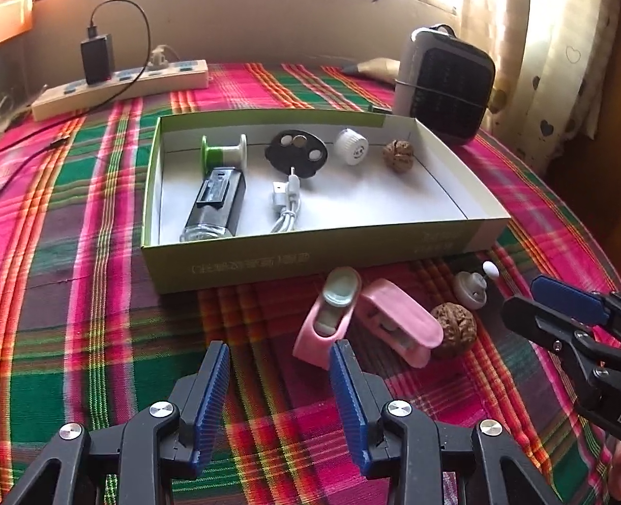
[INFO] closest between point (123,180) and point (155,68): Point (123,180).
[INFO] camera range to point (302,253): 6.1 in.
[INFO] point (484,315) distance from viewpoint: 7.0 in.
[INFO] camera depth of point (176,336): 5.3 in.
[INFO] point (199,252)-point (86,242) closer to camera: Point (199,252).
[INFO] measured distance point (199,252) to point (155,68): 14.1 in.
[INFO] Euclidean distance point (484,315) to point (123,180): 10.7 in.
